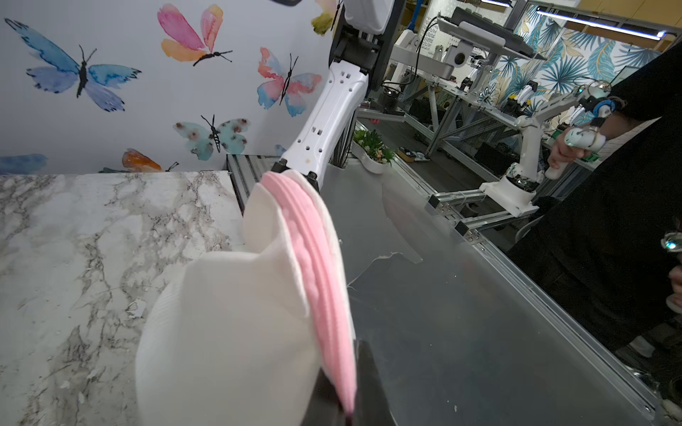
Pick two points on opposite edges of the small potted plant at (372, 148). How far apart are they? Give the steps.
Actual size ≈ 9.1 cm
Endpoints: (360, 160), (382, 141)
Apparent size = √((382 - 360)² + (160 - 141)²) = 29 px
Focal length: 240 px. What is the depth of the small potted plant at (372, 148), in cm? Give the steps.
Distance from the camera = focal length × actual size / apparent size = 240 × 9.1 / 29 = 75.3 cm
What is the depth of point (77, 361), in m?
0.253
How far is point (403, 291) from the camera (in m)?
0.450
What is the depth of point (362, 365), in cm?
7.6
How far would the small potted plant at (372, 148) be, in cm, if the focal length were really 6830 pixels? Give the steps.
Distance from the camera = focal length × actual size / apparent size = 6830 × 9.1 / 29 = 2143.2 cm
